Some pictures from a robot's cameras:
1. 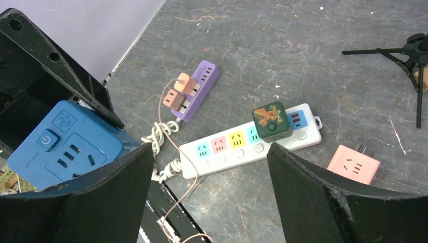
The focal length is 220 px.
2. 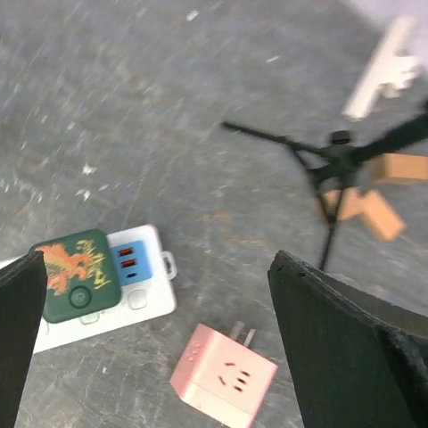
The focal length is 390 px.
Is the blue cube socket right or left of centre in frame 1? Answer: Left
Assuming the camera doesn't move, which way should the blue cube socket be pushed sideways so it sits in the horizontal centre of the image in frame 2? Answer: Right
